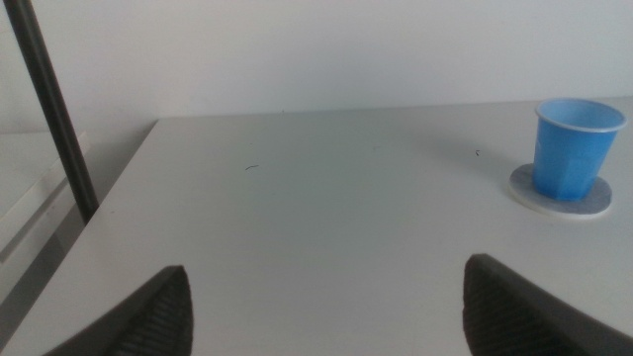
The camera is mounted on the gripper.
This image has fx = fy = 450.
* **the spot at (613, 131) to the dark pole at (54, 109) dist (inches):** 19
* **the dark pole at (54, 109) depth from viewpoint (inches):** 16
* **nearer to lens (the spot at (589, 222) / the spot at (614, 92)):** spot at (589, 222)
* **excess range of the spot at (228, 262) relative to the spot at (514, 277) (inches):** 11
